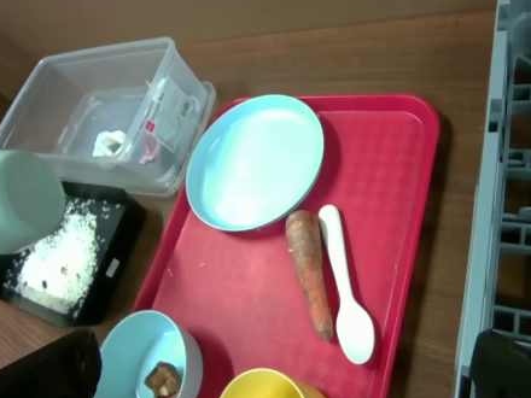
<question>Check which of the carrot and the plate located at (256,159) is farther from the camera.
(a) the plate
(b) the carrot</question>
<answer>a</answer>
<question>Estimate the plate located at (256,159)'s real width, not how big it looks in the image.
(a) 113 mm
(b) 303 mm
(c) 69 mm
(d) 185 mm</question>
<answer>d</answer>
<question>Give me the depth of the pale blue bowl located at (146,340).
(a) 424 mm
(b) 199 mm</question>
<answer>a</answer>
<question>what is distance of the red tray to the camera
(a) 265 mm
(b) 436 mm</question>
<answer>b</answer>
